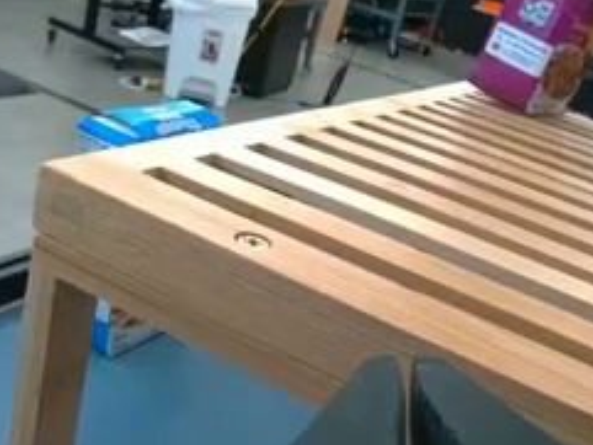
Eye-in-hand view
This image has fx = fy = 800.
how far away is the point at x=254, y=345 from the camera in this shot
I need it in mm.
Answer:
The camera is 171 mm from the point at x=254, y=345.
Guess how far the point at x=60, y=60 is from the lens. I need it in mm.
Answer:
4294 mm, roughly.
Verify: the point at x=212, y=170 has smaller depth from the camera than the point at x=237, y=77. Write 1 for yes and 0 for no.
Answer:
1
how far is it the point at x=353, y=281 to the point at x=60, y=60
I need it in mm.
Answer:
Around 4394 mm.
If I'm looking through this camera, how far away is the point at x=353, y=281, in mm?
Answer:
Looks like 173 mm.
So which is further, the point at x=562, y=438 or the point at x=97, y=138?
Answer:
That would be the point at x=97, y=138.
